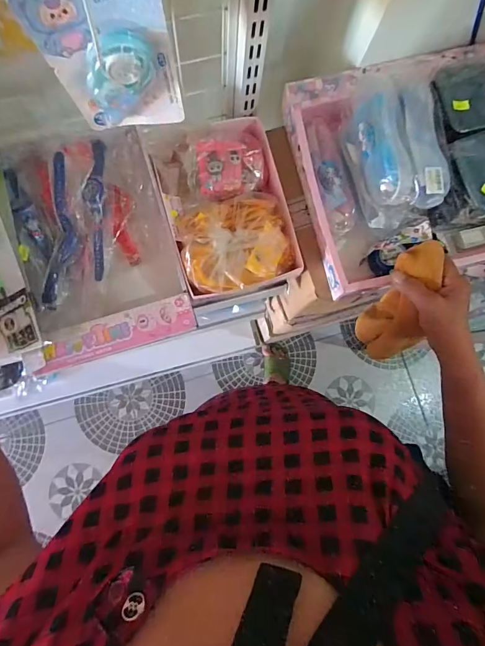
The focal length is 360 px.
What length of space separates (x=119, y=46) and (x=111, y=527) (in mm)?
354

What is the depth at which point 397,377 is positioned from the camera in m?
1.294

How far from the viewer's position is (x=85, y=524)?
0.804 feet

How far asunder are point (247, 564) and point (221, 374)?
1.084 metres

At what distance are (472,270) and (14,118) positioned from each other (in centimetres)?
93.4

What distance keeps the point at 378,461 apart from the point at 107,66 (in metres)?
0.363

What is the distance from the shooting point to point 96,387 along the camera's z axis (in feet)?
3.965

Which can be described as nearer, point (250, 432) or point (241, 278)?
point (250, 432)

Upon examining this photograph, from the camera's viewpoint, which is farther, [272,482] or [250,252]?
[250,252]

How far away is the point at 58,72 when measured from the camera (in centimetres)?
28.6

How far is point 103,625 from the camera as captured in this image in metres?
0.186

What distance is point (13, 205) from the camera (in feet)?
1.627

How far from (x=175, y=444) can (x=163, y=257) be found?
327 mm

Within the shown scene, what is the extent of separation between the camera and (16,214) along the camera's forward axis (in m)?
0.492

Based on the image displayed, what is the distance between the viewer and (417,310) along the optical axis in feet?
1.407

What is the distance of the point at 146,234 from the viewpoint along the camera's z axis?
0.533 m

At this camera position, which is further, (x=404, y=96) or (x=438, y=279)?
(x=404, y=96)

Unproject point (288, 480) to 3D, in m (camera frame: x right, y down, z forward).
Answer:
(0.031, 0.109, 0.245)

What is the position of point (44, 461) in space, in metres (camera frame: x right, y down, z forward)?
(-0.665, 0.467, 1.202)

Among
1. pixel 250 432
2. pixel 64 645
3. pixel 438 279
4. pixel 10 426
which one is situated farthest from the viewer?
pixel 10 426

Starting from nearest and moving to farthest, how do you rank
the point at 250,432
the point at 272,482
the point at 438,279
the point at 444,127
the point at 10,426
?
the point at 272,482
the point at 250,432
the point at 438,279
the point at 444,127
the point at 10,426

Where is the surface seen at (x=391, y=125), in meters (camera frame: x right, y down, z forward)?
(0.192, -0.254, 0.458)

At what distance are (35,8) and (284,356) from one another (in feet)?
3.757
